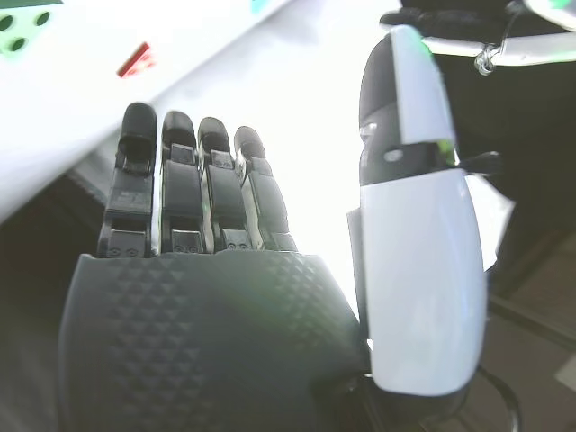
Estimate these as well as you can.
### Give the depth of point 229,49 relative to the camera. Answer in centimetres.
~52.7 cm.

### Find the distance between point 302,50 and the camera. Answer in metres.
~0.570 m.

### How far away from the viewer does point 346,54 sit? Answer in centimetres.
~59.4 cm.

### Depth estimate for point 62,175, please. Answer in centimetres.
~53.0 cm.

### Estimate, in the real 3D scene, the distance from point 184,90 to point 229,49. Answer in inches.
~4.3 in.

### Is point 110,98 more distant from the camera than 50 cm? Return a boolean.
False

